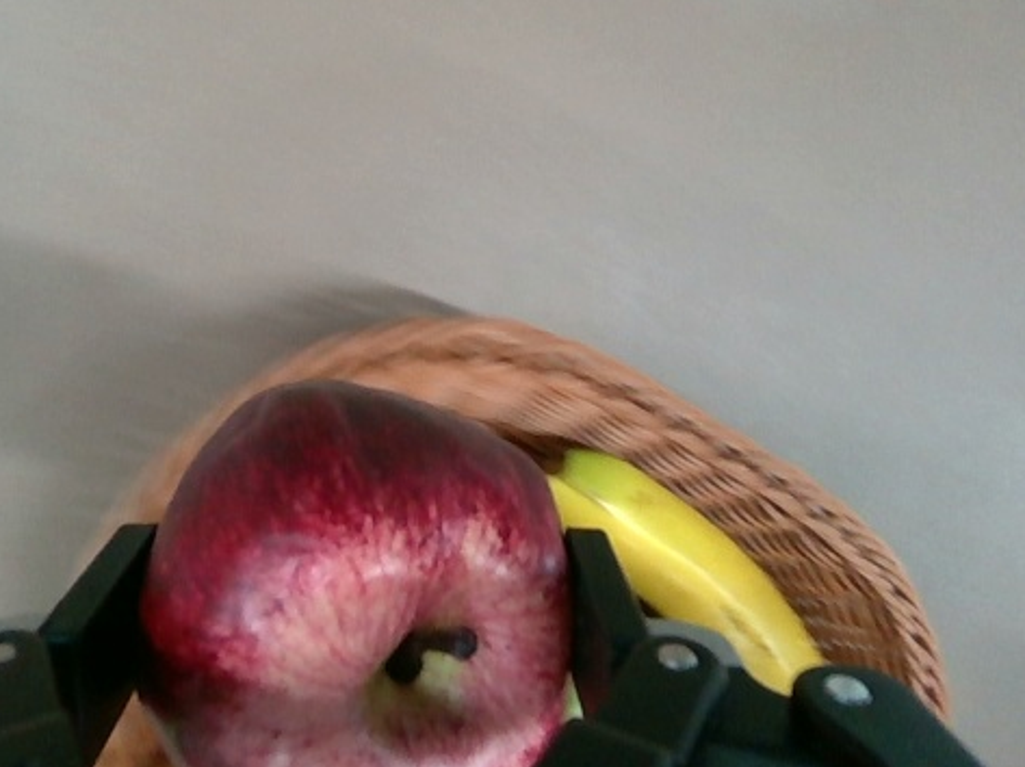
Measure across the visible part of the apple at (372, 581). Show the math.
Physical span ~ 6.5 cm
Edge pixels: (146, 581), (566, 581)
Span in pixels = 566 - 146 = 420 px
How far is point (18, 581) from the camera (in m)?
0.31
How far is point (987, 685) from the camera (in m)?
0.41
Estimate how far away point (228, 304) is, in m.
0.32
